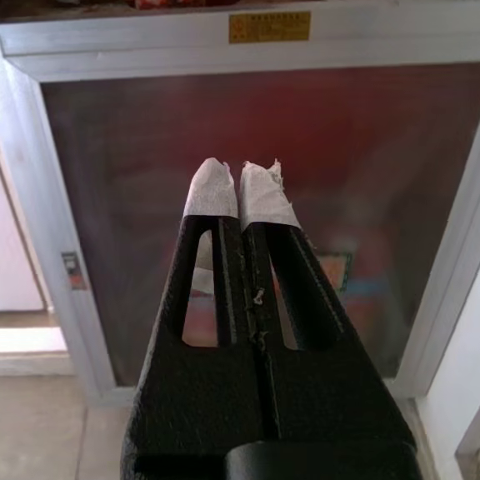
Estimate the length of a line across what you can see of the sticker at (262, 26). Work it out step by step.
Physical span ≈ 9.1 cm
Endpoints: (229, 28), (309, 25)
Span in the image = sqrt((309 - 229)^2 + (28 - 25)^2) = 80 px
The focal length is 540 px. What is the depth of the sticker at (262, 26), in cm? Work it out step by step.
Distance = focal length * physical span / span in the image = 540 * 9.1 / 80 = 61.4 cm
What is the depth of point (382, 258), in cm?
86.2
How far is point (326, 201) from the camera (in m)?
0.788
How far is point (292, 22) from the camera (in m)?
0.618
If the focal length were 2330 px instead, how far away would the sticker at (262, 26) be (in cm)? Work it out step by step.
Distance = focal length * physical span / span in the image = 2330 * 9.1 / 80 = 265.0 cm
